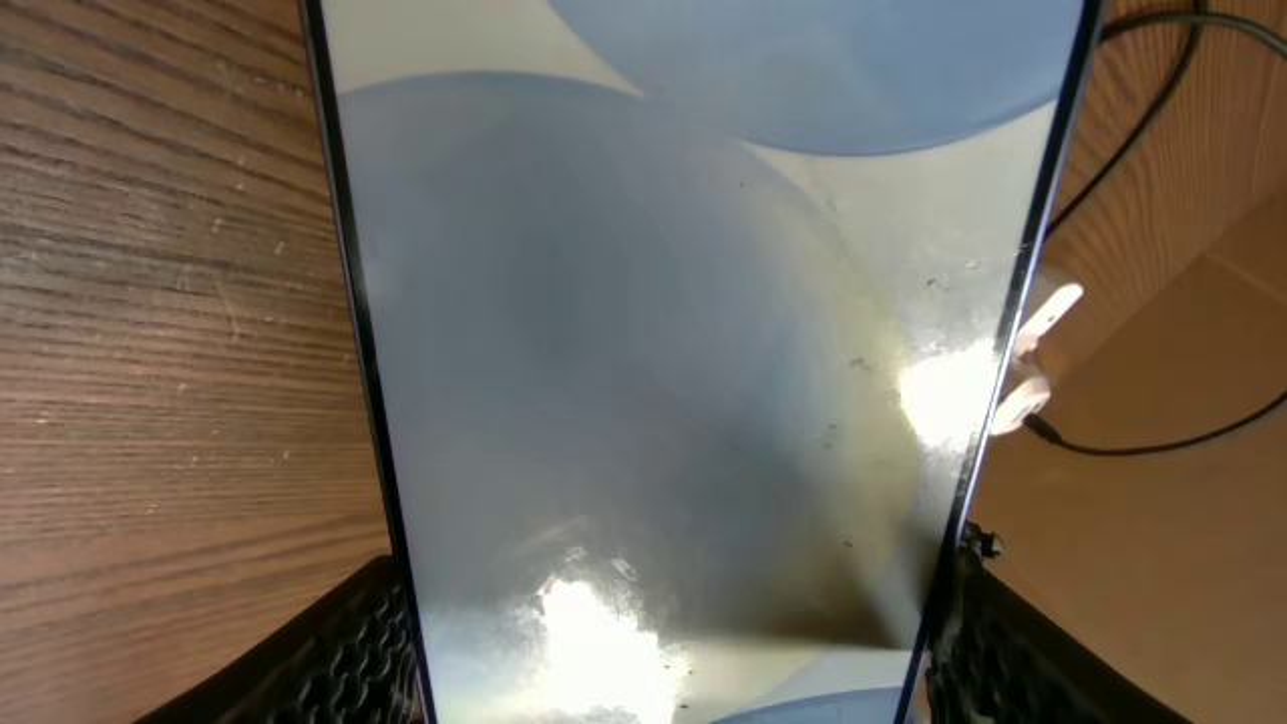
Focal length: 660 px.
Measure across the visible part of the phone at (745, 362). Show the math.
True span ≈ 7.4 cm
Opposite edges: (362, 362), (1002, 362)
Apparent span = 1002 − 362 = 640 px
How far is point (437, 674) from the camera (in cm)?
9.4
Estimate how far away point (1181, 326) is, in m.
0.696
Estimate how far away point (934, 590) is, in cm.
8.9
